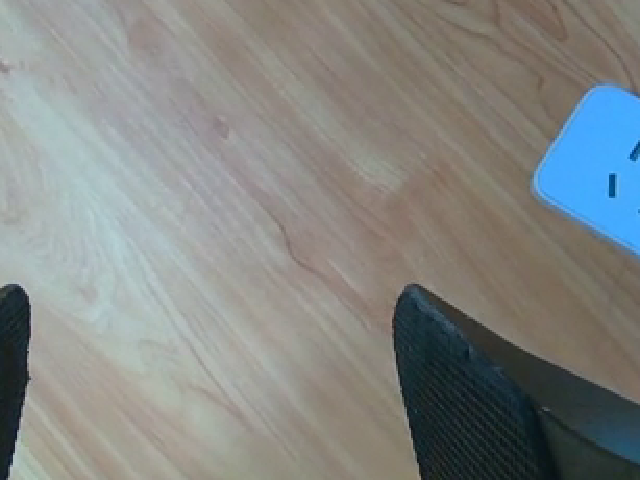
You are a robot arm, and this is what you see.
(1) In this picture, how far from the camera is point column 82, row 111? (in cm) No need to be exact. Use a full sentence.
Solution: The photo places point column 82, row 111 at a depth of 33 centimetres.
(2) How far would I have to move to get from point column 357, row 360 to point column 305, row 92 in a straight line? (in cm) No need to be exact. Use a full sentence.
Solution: The actual distance between point column 357, row 360 and point column 305, row 92 is close to 11 centimetres.
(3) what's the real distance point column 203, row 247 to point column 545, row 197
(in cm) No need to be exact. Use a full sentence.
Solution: The actual distance between point column 203, row 247 and point column 545, row 197 is close to 13 centimetres.
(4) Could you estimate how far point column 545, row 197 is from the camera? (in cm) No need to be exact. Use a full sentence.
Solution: Point column 545, row 197 appears at a camera distance of 28 centimetres.
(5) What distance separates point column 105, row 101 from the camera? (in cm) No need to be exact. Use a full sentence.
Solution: Point column 105, row 101 lies at roughly 33 centimetres from the camera.
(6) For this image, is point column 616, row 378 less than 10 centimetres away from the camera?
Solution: No.
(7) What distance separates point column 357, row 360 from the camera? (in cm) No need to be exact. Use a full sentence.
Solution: From the look of it, point column 357, row 360 is 32 centimetres from the camera.
